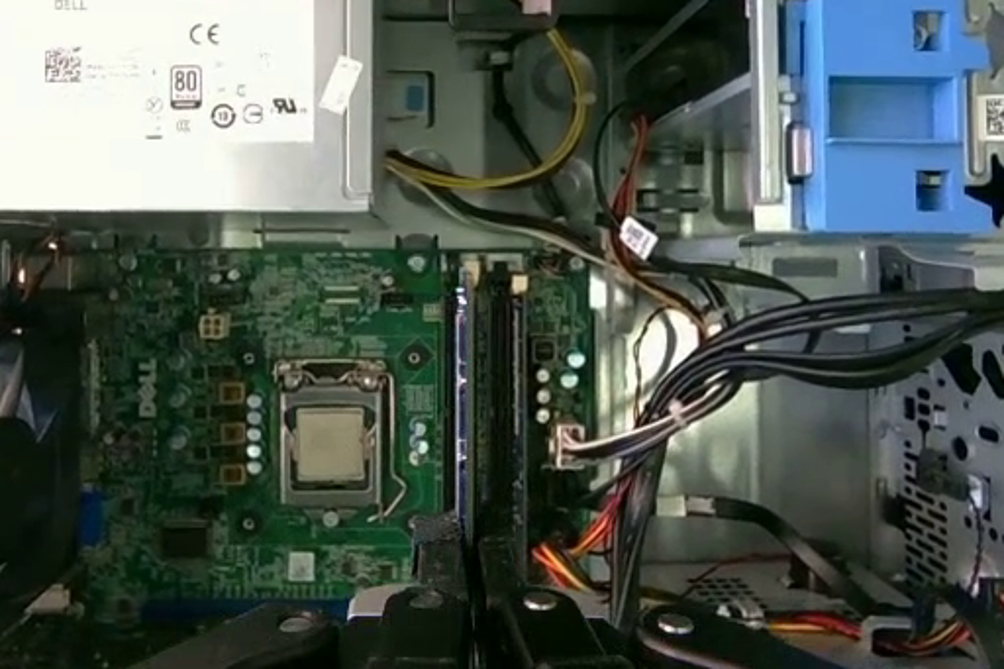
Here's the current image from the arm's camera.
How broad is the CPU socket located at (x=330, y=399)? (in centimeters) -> 4.4 cm.
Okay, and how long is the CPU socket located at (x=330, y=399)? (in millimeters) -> 64 mm.
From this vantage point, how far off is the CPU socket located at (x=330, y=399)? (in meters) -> 0.348 m.
